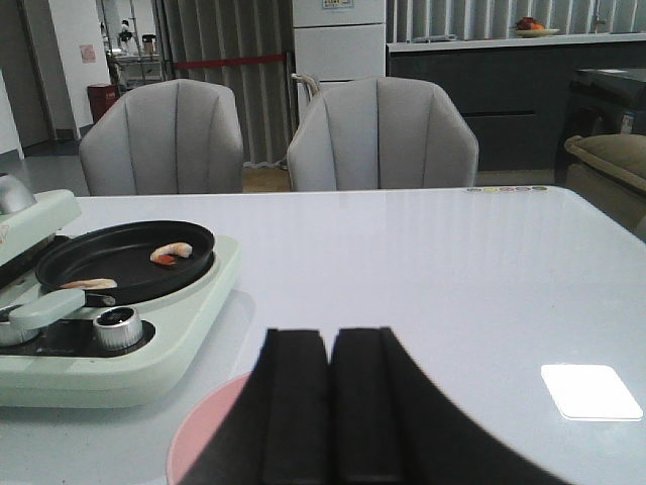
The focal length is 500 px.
[INFO] more distant of point [222, 210] / point [192, 143]: Point [192, 143].
[INFO] distance camera to point [474, 241]: 0.69 m.
[INFO] true distance point [474, 241] to point [171, 259]: 0.40 m.
[INFO] point [182, 131] vs point [448, 143] closest: Point [448, 143].
